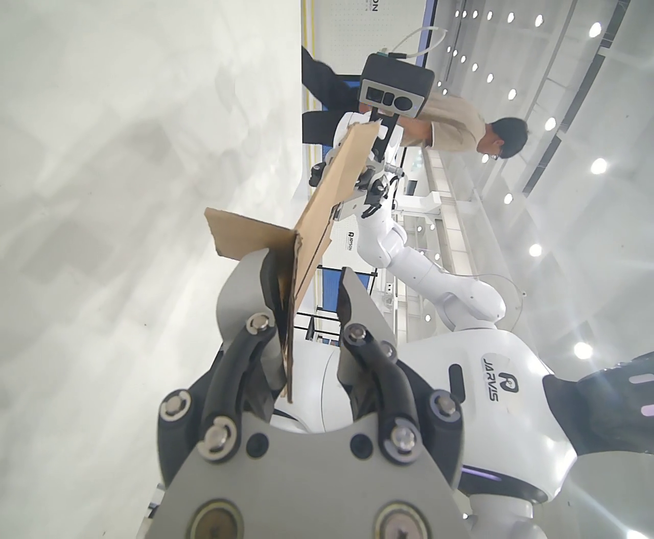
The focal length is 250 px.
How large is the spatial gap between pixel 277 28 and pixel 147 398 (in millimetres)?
570

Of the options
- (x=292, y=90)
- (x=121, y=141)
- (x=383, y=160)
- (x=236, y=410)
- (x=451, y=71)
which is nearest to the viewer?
(x=236, y=410)

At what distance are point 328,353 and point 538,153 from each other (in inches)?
206.19

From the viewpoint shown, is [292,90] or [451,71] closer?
[292,90]

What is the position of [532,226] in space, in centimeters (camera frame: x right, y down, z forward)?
(366.5, -79.8, 388.4)

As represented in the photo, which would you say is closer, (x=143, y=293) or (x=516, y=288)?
(x=143, y=293)

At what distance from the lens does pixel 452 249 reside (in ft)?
17.25

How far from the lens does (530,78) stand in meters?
3.66

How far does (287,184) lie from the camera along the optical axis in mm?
609

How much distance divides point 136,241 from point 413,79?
28.7 cm

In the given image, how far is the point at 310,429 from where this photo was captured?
530mm

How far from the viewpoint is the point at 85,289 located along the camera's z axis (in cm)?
16.4

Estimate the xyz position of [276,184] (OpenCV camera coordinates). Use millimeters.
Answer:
(-76, -194, 526)

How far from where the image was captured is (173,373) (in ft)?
0.91

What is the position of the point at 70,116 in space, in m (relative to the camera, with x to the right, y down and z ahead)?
(-0.147, -0.096, 0.135)

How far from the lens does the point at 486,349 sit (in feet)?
1.44

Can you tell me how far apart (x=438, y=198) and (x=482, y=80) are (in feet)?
8.14

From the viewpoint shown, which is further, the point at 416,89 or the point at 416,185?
the point at 416,185

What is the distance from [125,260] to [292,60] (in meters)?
0.52

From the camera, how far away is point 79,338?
0.540ft

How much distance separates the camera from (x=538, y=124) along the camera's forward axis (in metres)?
3.66

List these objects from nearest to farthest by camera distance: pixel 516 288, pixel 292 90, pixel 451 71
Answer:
pixel 292 90 → pixel 516 288 → pixel 451 71

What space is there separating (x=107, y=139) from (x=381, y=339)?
8.61 inches
